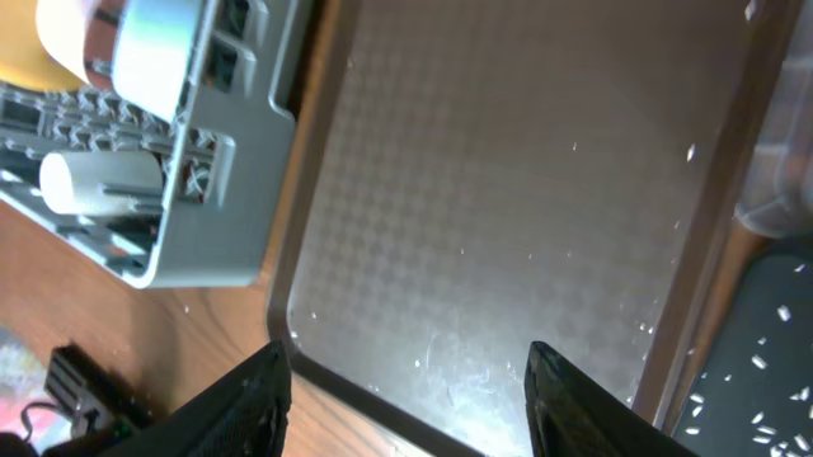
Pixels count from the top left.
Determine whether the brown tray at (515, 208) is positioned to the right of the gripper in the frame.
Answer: yes
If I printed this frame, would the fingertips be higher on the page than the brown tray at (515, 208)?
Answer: No.
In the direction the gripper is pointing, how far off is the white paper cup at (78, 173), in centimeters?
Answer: 28.8 centimeters in the pointing direction.
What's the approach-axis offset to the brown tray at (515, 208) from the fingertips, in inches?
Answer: 7.3 inches in the pointing direction.
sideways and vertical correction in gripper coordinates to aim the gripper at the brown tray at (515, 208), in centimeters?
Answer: Move 7.4 centimeters to the right and 3.3 centimeters down.
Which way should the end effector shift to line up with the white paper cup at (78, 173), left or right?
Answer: Confirmed: left.
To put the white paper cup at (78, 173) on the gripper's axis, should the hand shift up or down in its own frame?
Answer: Move down.
